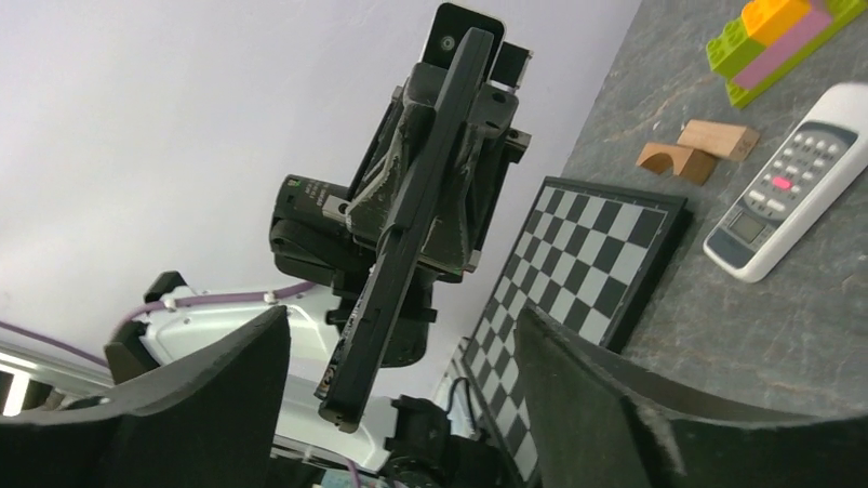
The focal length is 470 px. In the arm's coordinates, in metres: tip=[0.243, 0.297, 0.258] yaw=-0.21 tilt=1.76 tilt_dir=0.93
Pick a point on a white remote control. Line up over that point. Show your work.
White remote control: pixel (818, 161)
Where the gripper would land: right of the image
Gap right in the image ~ 0.119 m, after correcting for the viewing angle (in raw pixels, the point is left of the landing spot)
Gap up in the image ~ 0.159 m
Image right, in the arm's axes = (cos(yaw), sin(yaw)) = (cos(-0.21), sin(-0.21)) = (0.978, -0.208)
Image up, in the arm's axes = (-sin(yaw), cos(yaw)) = (0.208, 0.978)
Move = gap right * image right + gap up * image up = 0.119 * (0.978, -0.208) + 0.159 * (0.208, 0.978) = (0.149, 0.131) m
New position = tip + move = (0.243, 0.297) + (0.149, 0.131) = (0.392, 0.428) m
Length of the move = sqrt(0.149**2 + 0.131**2) = 0.198 m
Lined up to begin with (within 0.02 m)? 0.198 >= 0.02, so no
